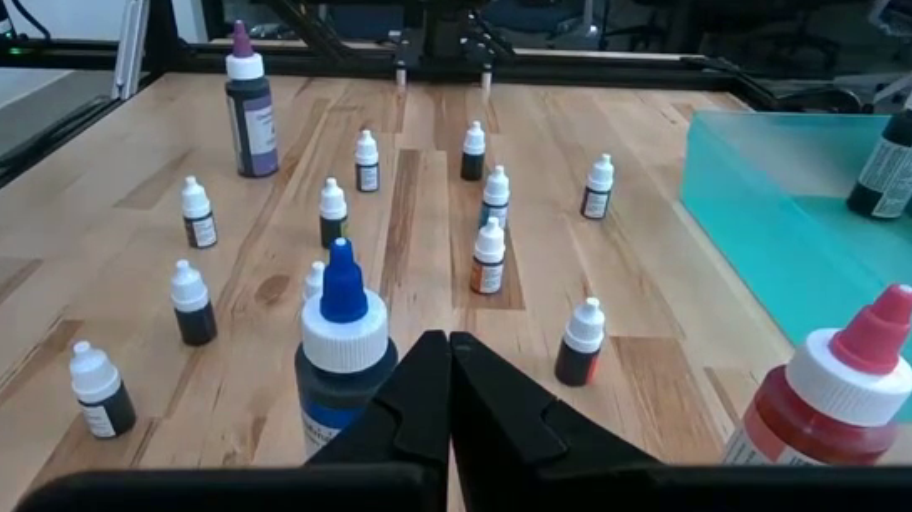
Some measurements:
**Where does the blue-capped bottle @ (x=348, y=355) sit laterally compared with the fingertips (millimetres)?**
With respect to the gripper tips, the lateral displacement of the blue-capped bottle @ (x=348, y=355) is 27 mm left.

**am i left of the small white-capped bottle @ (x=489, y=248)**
yes

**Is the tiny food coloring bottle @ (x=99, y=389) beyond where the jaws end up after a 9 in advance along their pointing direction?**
no

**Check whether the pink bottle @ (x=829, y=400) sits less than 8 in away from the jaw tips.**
yes

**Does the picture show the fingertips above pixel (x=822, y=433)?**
Yes.

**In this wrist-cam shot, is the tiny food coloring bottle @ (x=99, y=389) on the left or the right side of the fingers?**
With respect to the fingers, the tiny food coloring bottle @ (x=99, y=389) is located on the left.

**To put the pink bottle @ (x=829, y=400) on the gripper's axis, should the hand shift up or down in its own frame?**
In the gripper frame, pointing straight at the pink bottle @ (x=829, y=400) requires the gripper to move down.

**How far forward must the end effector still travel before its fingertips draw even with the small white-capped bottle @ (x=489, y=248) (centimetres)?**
Looking down the gripper's axis, the fingertips are behind the small white-capped bottle @ (x=489, y=248) by 20.5 cm.

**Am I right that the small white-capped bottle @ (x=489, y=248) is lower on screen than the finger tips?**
No.

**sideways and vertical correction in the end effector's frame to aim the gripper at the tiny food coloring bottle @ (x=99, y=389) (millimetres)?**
The alignment correction needed for the tiny food coloring bottle @ (x=99, y=389) in gripper coordinates is 140 mm left and 78 mm down.

